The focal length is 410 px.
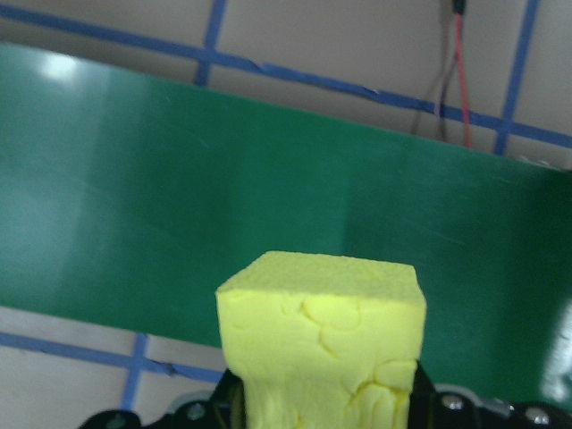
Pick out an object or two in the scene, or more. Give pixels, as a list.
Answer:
- yellow foam block [323, 326]

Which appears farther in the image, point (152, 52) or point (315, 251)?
point (152, 52)

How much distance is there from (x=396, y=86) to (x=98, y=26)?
22.0 cm

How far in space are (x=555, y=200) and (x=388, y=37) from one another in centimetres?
16.1

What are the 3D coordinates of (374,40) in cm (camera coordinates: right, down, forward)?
(6.2, -12.8, 30.5)

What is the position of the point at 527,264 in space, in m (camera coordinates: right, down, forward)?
(0.144, 0.031, 0.250)

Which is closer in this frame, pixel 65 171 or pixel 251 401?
pixel 251 401

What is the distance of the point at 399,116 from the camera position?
0.309 meters

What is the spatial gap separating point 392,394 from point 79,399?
0.916 feet

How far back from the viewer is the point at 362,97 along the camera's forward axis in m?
0.307

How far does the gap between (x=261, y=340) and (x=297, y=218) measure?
0.123 m

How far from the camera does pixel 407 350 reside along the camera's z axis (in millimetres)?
120

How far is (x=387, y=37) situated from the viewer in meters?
0.306

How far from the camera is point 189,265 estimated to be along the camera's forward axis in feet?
0.786

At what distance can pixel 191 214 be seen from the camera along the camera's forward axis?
0.783ft

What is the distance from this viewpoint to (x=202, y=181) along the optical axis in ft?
0.782

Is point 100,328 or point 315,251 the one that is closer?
point 315,251

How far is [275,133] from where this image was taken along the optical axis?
237 millimetres
